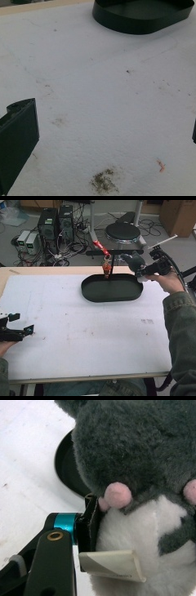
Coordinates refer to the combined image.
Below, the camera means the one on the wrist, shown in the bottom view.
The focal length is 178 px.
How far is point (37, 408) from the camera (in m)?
0.417
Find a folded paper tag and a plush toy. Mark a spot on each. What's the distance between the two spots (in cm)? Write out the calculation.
Folded paper tag: pixel (111, 566), depth ≈ 7.2 cm
Plush toy: pixel (144, 473), depth ≈ 7.2 cm
Difference across the image ≈ 4.0 cm
Depth difference = 7.2 - 7.2 = 0.0 cm
Distance = sqrt(difference across the image^2 + depth difference^2) = sqrt(4.0^2 + 0.0^2) = 4.0 cm
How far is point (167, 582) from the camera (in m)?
0.075
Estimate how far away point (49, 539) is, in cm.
6.6
